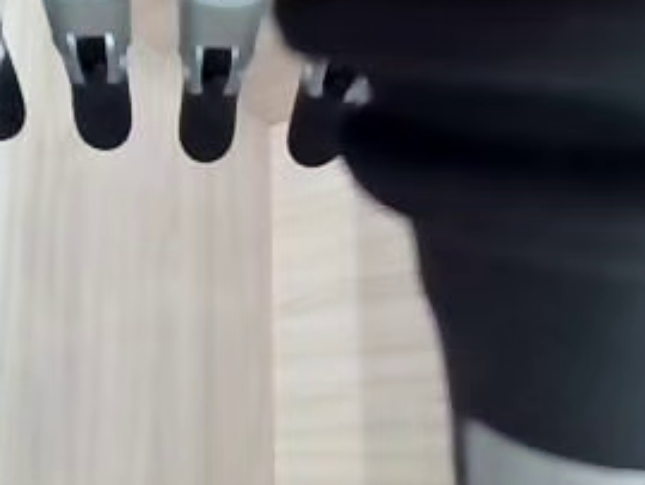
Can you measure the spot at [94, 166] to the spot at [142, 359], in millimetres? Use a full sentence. Taking depth into account, the spot at [94, 166] and the spot at [142, 359] are 173 millimetres apart.
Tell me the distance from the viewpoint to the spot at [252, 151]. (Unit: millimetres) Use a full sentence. In camera coordinates, the spot at [252, 151] has a depth of 811 millimetres.
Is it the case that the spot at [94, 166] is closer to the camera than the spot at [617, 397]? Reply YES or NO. NO.
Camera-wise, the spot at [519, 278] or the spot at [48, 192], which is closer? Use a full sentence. Of the spot at [519, 278] and the spot at [48, 192], the camera is closer to the spot at [519, 278].
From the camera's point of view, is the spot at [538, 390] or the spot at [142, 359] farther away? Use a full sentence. Depth comparison of the spot at [142, 359] and the spot at [538, 390]: the farther is the spot at [142, 359].
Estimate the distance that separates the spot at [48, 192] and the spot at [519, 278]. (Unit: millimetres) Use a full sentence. Taking depth into account, the spot at [48, 192] and the spot at [519, 278] are 544 millimetres apart.
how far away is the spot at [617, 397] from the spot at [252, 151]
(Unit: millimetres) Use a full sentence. The distance from the spot at [252, 151] to the spot at [617, 397] is 761 millimetres.
